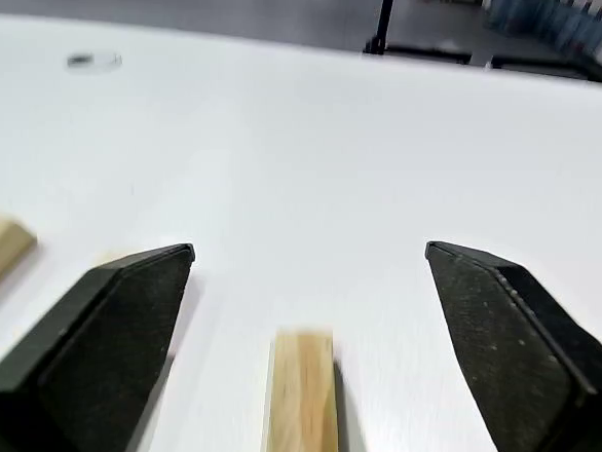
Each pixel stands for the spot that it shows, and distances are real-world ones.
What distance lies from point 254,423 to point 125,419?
0.209 feet

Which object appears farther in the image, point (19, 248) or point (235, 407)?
point (19, 248)

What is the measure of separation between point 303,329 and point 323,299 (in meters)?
0.019

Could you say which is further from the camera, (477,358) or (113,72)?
(113,72)

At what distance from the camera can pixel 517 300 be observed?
0.200ft

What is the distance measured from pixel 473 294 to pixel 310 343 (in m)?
0.073

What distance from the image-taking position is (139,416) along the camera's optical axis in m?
0.066

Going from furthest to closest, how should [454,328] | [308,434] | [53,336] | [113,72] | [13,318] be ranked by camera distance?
[113,72], [13,318], [308,434], [454,328], [53,336]

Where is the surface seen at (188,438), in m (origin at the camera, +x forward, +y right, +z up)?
(0.110, -0.040, -0.076)

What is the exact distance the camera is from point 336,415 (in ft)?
0.390

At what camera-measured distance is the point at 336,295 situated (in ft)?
0.512

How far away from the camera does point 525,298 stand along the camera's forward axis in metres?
0.061

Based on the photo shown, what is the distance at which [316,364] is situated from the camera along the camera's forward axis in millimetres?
121

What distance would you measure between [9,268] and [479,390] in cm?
20.3

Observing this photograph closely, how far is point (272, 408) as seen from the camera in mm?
110

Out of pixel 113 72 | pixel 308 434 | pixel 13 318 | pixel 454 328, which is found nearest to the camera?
pixel 454 328

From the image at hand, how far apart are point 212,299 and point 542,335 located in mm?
130

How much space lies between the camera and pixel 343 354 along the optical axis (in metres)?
0.134

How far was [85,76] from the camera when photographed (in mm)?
308

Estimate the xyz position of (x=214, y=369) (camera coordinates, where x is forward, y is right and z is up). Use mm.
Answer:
(127, -36, -59)

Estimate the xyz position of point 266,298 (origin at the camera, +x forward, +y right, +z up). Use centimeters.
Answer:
(15.2, -1.7, -3.6)

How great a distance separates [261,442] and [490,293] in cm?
9.5
